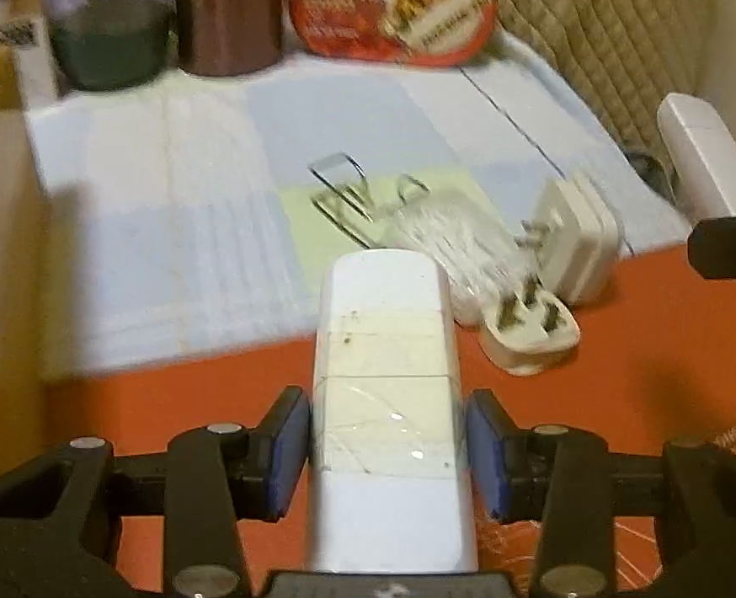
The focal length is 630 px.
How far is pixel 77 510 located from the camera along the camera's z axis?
2.98 inches

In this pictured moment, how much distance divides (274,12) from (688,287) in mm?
451

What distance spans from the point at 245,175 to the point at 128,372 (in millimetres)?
194

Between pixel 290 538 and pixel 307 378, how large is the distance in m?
0.093

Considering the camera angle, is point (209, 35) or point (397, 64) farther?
point (397, 64)

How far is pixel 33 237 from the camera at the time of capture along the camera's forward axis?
13.89 inches

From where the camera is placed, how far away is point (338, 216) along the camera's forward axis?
1.414 feet

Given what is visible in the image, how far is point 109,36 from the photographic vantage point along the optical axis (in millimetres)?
511

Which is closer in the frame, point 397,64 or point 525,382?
point 525,382

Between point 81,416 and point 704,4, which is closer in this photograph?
point 81,416

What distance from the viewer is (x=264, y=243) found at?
0.408 metres

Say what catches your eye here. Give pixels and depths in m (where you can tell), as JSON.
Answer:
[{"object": "bagged cable", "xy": [457, 240]}, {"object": "red board", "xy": [171, 413], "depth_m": 0.310}, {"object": "red tin", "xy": [394, 0], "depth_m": 0.577}, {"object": "metal clip", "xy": [344, 194], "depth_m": 0.449}, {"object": "white charger", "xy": [575, 236], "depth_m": 0.344}, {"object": "white plug", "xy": [529, 333], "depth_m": 0.335}]

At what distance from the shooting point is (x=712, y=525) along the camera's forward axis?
6.7cm

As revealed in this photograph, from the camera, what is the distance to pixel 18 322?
11.24 inches

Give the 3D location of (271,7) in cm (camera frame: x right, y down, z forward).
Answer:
(-9.6, -28.2, 56.3)

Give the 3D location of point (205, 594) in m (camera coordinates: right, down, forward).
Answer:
(-0.018, 0.032, 0.062)

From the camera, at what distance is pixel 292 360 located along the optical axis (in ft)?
1.119

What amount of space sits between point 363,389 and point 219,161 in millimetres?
363
